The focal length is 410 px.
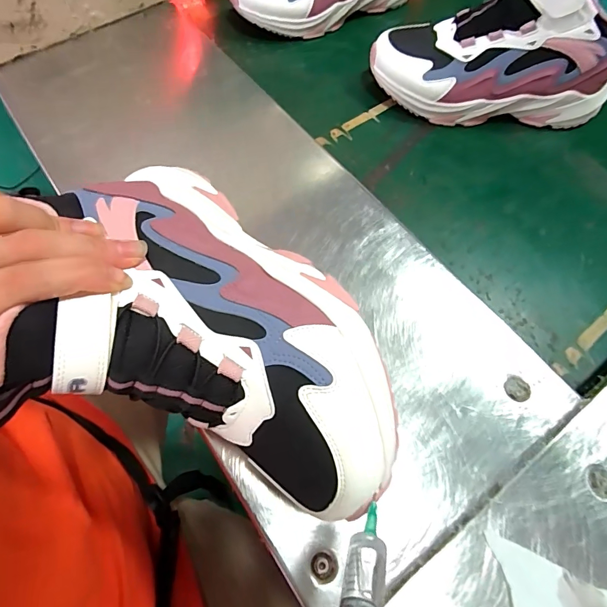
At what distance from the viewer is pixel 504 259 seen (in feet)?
1.304

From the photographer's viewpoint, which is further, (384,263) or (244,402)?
(384,263)

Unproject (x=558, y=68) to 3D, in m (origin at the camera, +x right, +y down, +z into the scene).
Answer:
(0.257, -0.241, 0.418)

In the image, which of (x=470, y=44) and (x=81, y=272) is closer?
(x=81, y=272)

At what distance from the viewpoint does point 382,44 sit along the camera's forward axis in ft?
1.443

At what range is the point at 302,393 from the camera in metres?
0.209

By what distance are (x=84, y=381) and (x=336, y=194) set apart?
27.6cm

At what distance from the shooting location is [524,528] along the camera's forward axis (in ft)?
0.907

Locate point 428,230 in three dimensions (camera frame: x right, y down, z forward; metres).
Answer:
(0.121, -0.073, 0.406)

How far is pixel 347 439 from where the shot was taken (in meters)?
0.205

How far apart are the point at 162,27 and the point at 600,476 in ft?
2.034

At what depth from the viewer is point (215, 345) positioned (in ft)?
0.682

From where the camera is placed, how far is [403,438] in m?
0.291

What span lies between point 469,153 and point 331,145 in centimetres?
15.3

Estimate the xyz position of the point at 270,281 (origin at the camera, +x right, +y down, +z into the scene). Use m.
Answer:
(-0.020, -0.013, 0.230)

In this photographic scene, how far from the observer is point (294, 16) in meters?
0.484

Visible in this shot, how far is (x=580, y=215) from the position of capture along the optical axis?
1.400ft

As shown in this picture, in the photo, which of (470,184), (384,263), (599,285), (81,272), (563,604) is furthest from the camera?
(470,184)

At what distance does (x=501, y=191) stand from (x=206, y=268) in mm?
343

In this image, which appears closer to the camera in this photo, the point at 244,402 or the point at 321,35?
the point at 244,402

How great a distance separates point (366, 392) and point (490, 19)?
418 mm

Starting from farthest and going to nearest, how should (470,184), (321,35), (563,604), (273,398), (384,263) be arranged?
(321,35) > (470,184) > (384,263) > (563,604) > (273,398)

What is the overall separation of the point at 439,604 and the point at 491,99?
1.505 feet
